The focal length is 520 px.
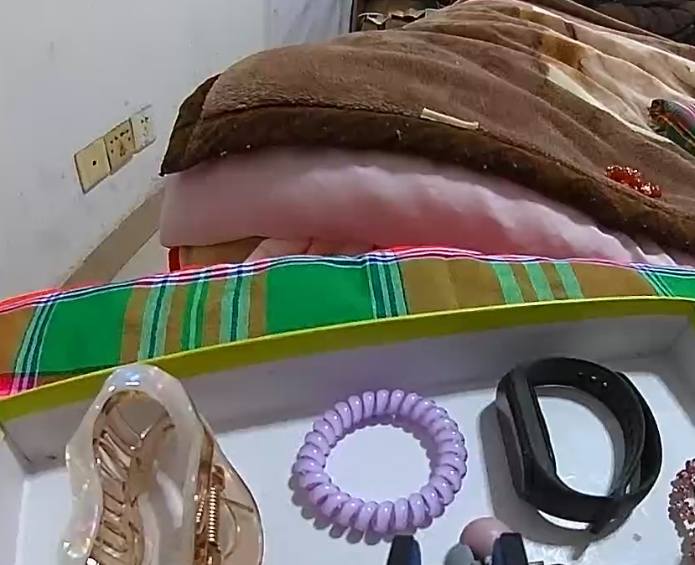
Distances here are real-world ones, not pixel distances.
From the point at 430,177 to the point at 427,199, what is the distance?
0.016m

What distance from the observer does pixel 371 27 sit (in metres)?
2.072

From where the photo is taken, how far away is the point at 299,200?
13.96 inches

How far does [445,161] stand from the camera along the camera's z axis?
34.3 centimetres

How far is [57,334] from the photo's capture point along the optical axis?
0.696ft

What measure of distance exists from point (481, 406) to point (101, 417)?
0.127 metres

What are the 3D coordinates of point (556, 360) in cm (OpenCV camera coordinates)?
(7.4, 2.6, 17.2)

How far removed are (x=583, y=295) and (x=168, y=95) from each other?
119.4 centimetres

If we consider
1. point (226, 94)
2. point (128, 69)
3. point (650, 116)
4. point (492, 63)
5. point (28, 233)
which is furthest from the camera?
point (128, 69)

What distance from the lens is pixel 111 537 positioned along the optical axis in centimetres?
11.5

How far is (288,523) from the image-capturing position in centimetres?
14.3

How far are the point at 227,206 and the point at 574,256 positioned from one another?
9.88 inches

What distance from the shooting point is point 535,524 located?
0.137 meters

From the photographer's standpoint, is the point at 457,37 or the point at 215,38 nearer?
the point at 457,37

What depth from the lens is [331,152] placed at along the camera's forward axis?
13.92 inches

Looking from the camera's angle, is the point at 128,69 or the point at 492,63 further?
the point at 128,69

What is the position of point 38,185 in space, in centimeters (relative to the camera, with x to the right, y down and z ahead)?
(-59.3, -22.1, 85.2)
